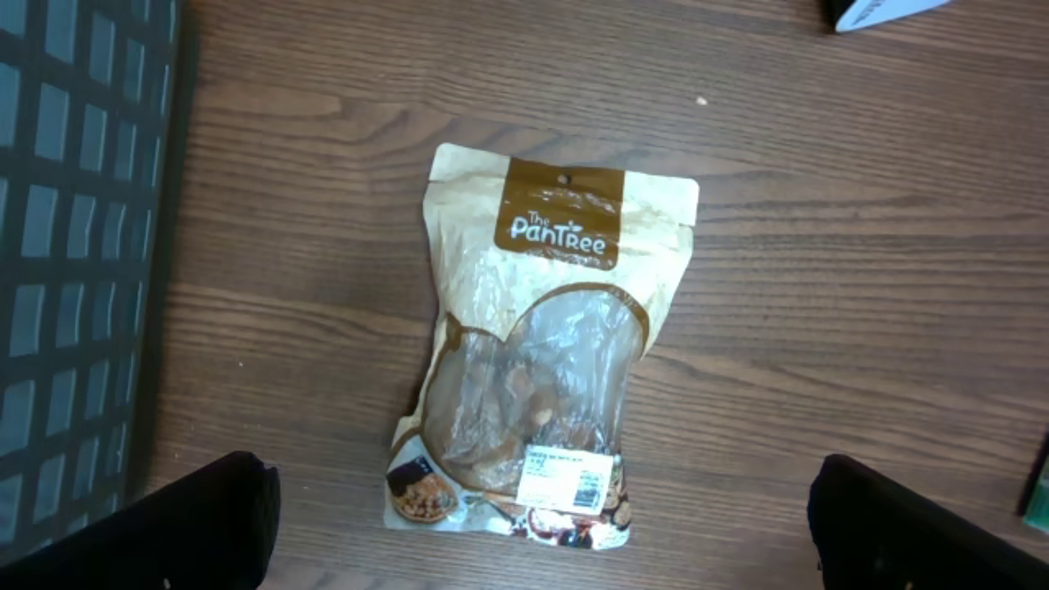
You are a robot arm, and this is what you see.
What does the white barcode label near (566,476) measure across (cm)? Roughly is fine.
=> 5 centimeters.
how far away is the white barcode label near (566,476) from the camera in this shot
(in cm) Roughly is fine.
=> 30 centimeters.
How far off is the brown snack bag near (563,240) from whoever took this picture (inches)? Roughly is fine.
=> 12 inches.
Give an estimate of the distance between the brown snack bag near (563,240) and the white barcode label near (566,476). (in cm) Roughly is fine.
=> 13 centimeters.
